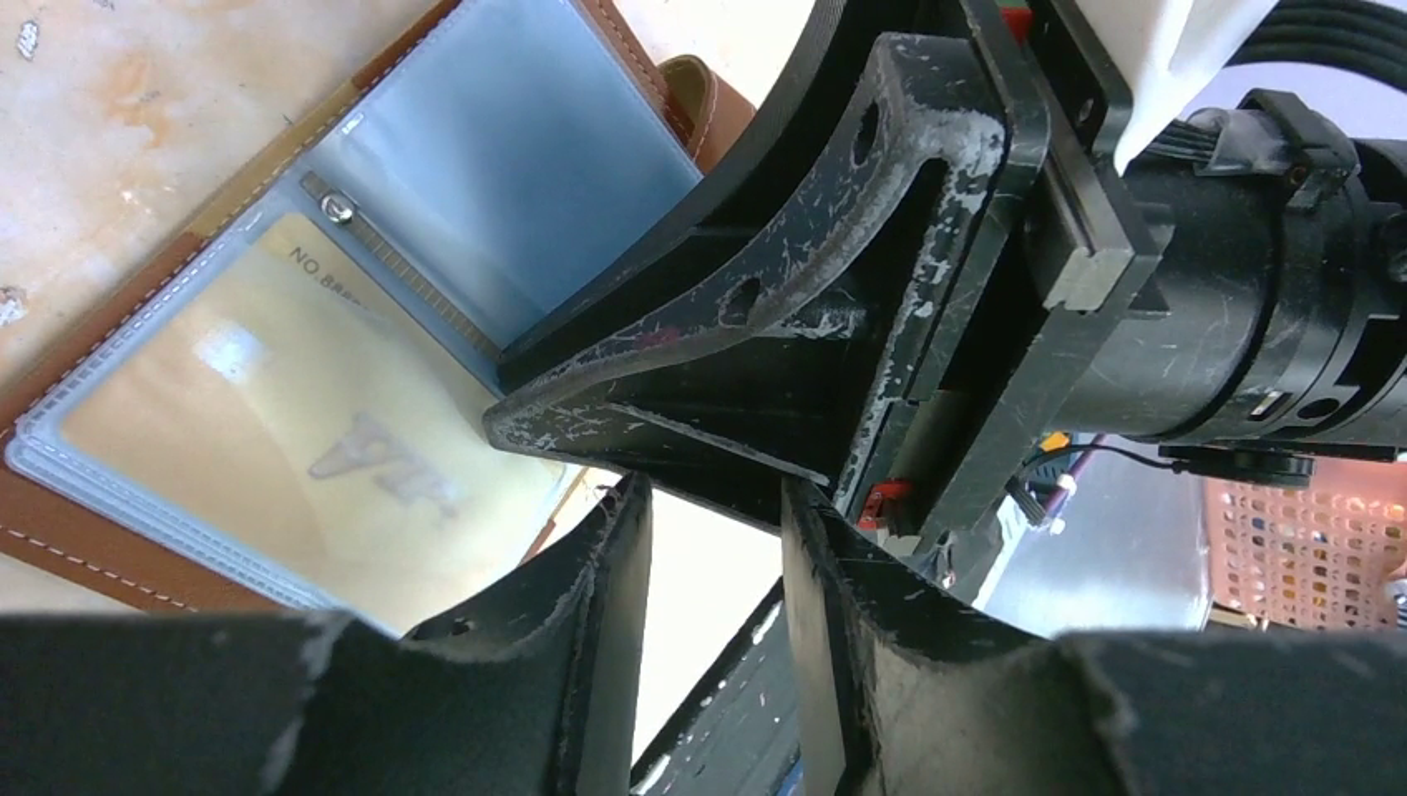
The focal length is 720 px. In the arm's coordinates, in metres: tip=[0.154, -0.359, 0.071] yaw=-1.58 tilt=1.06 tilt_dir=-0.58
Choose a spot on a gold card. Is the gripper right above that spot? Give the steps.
Gold card: at (291, 410)
Where the gripper would land: (692, 486)
Error right in the image ≈ -0.065 m
Error up in the image ≈ 0.016 m
Image right, in the arm's axes = (cos(yaw), sin(yaw)) = (cos(-1.58), sin(-1.58)) = (-0.009, -1.000)
Image up, in the arm's axes = (-sin(yaw), cos(yaw)) = (1.000, -0.009)
Move = error right * image right + error up * image up = -0.065 * (-0.009, -1.000) + 0.016 * (1.000, -0.009) = (0.017, 0.065) m
Goal = tip + move = (0.154, -0.359) + (0.017, 0.065) = (0.171, -0.294) m
Length of the move = sqrt(0.017^2 + 0.065^2) = 0.067 m
Lined up (within 0.02 m)? 0.067 >= 0.02, so no
